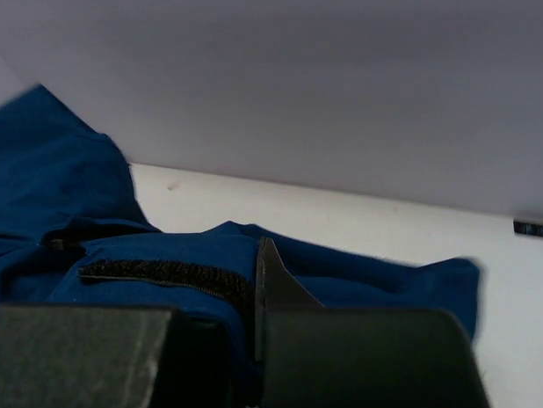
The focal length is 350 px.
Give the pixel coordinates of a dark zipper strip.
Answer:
[160,272]

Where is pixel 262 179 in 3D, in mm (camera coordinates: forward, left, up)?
(770, 20, 54)

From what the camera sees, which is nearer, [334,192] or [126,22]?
[126,22]

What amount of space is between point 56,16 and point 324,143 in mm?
504

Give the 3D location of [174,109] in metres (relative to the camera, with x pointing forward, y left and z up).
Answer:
(0.675, 0.190, 0.185)

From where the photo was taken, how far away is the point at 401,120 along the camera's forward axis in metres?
0.521

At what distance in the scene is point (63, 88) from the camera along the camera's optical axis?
29.02 inches

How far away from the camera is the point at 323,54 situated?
0.477m

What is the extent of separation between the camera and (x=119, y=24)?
54.9 centimetres

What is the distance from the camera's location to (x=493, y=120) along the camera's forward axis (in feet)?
1.540

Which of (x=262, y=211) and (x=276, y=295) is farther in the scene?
(x=262, y=211)

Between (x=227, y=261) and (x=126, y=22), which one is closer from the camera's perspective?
(x=227, y=261)

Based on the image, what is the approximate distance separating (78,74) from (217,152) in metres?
0.311

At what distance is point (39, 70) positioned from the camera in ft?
2.343

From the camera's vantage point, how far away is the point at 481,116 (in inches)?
18.53

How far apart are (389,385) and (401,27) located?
0.471 m

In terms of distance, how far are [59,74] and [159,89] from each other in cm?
24.0

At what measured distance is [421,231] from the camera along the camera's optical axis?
63.3 centimetres
